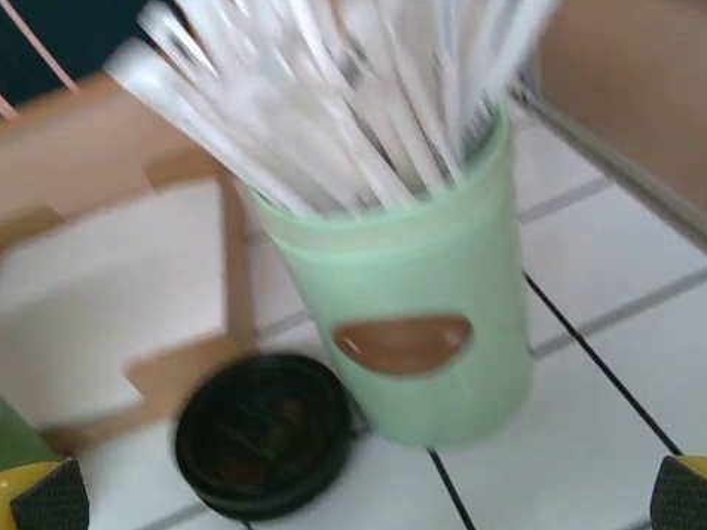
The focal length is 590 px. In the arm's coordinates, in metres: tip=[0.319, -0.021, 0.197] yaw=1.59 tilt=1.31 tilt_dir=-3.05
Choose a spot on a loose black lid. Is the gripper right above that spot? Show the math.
Loose black lid: pixel (265, 434)
Where the gripper would land: below the picture
Error right in the picture ≈ -0.097 m
Error up in the picture ≈ 0.126 m
Picture right, in the arm's axes = (cos(yaw), sin(yaw)) = (cos(1.59), sin(1.59)) = (-0.019, 1.000)
Picture up, in the arm's axes = (-sin(yaw), cos(yaw)) = (-1.000, -0.019)
Move = error right × picture right + error up × picture up = -0.097 × (-0.019, 1.000) + 0.126 × (-1.000, -0.019) = (-0.124, -0.099) m
Goal = tip + move = (0.319, -0.021) + (-0.124, -0.099) = (0.195, -0.120) m
Distance to move = √((-0.124)² + (-0.099)²) = 0.159 m
Lined up (within 0.02 m)? 0.159 ≥ 0.02, so no
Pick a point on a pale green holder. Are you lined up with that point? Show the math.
Pale green holder: pixel (401, 315)
Where the gripper would land: below the picture
Error right in the picture ≈ -0.006 m
Error up in the picture ≈ 0.112 m
Picture right, in the arm's axes = (cos(yaw), sin(yaw)) = (cos(1.59), sin(1.59)) = (-0.019, 1.000)
Picture up, in the arm's axes = (-sin(yaw), cos(yaw)) = (-1.000, -0.019)
Move = error right × picture right + error up × picture up = -0.006 × (-0.019, 1.000) + 0.112 × (-1.000, -0.019) = (-0.112, -0.008) m
Goal = tip + move = (0.319, -0.021) + (-0.112, -0.008) = (0.207, -0.029) m
Distance to move = √((-0.112)² + (-0.008)²) = 0.112 m
Lined up (within 0.02 m)? 0.112 ≥ 0.02, so no
